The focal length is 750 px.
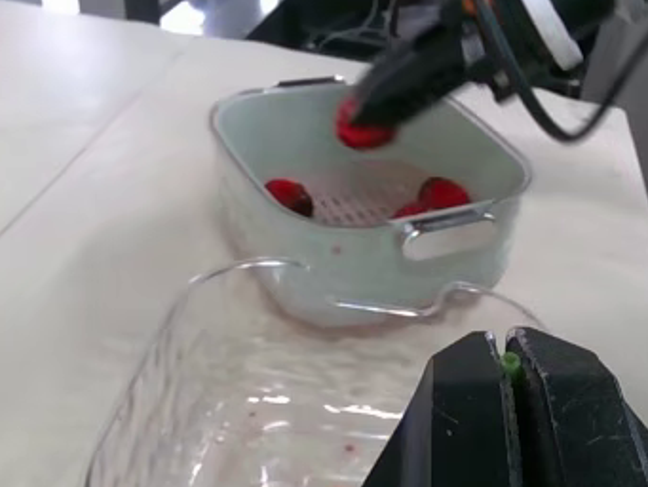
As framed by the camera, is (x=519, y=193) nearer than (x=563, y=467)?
No

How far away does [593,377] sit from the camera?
72 millimetres

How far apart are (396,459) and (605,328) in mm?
357

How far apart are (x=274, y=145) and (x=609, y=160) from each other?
0.274m

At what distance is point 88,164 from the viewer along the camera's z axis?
0.518 meters

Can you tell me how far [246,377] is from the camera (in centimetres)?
35.0

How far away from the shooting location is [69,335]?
0.379m

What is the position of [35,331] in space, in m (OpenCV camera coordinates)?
(-0.138, 0.043, 0.382)

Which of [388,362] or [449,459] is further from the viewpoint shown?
[388,362]

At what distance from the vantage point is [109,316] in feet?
1.284

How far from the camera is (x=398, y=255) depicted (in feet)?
1.151

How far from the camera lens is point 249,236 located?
38.0 centimetres

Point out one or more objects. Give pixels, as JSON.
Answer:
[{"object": "thin green stem", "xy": [506, 362]}]

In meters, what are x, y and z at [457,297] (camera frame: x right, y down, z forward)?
(0.069, 0.028, 0.381)

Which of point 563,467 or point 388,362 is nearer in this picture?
point 563,467

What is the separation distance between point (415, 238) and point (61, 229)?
0.224 m

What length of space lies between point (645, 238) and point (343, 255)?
0.798 feet

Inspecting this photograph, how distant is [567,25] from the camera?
1.011ft
